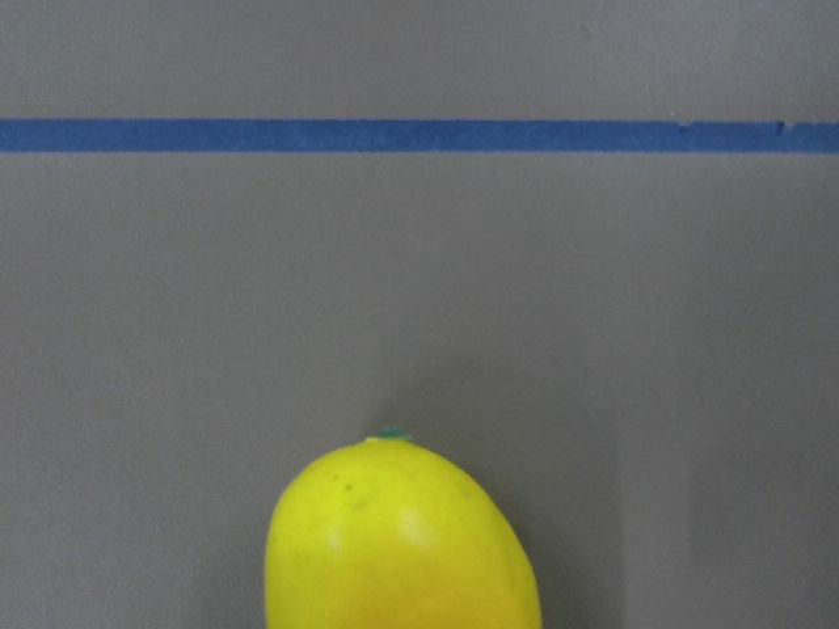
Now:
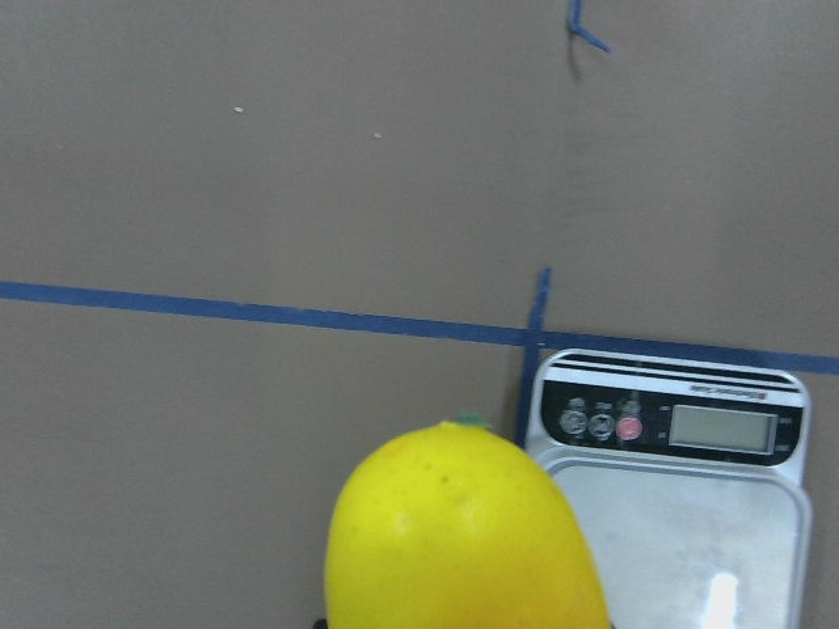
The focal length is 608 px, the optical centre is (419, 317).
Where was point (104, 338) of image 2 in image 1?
[445, 210]
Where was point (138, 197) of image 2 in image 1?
out of view
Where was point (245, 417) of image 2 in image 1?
[725, 330]
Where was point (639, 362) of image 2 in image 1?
out of view
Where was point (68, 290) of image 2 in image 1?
[369, 127]
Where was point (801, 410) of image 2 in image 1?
out of view
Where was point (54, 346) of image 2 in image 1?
[352, 235]
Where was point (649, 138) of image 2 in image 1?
out of view
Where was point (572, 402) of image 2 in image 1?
out of view
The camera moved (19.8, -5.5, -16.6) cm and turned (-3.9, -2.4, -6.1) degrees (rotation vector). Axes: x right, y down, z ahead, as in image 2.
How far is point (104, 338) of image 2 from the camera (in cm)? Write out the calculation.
Match in image 1: (445, 210)
Lens distortion: small
Corrected for the turn = (445, 210) rotated by (3.9, 2.4, 6.1) degrees = (485, 171)
Shift in x = 485 - 104 = 381 px
Pixels from centre = 485 - 419 = 66 px
Depth = (focal length · move right - pixels from centre · move ahead) / shift = (608 · 19.8 - 66 · (-16.6)) / 381 = (12038.4 - (-1095.6)) / 381 = 13134 / 381 = 34.5 cm
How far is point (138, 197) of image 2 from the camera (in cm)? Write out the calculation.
Match in image 1: out of view, so can't triangulate
Depth by eye ≈ 34.4 cm
